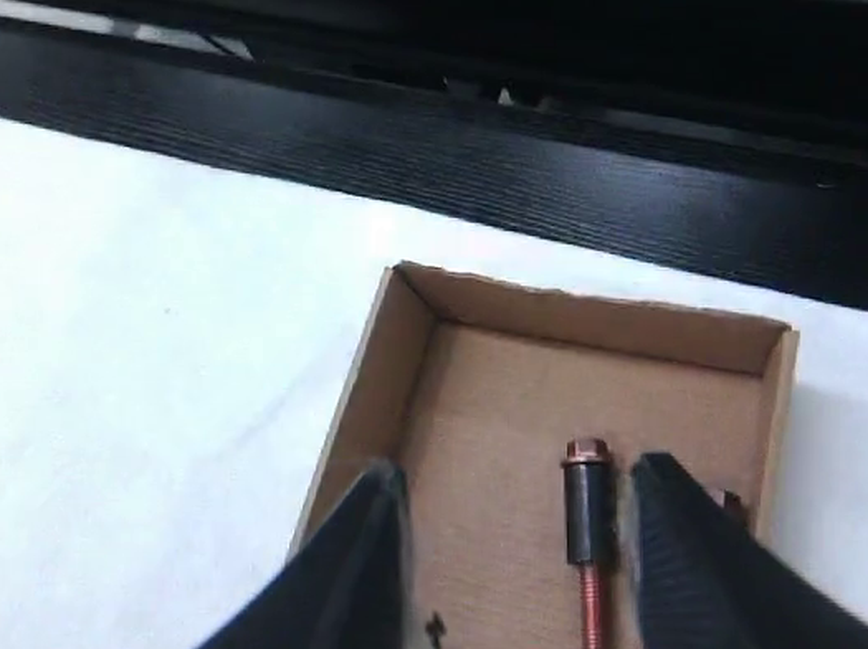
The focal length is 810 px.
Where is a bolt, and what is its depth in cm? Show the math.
Pixel: (587, 463)
Opposite edges: (567, 549), (614, 546)
Apparent span = √((614 − 567)² + (549 − 546)²) = 47 px
Actual span ≈ 1.8 cm
Distance from the camera = focal length × actual span ÷ apparent span = 810 × 1.8 ÷ 47 = 31.0 cm
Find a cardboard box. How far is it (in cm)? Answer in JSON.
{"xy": [476, 375], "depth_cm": 35.0}
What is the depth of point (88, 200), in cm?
43.7
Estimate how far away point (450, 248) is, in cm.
37.8
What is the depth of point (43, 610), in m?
0.345
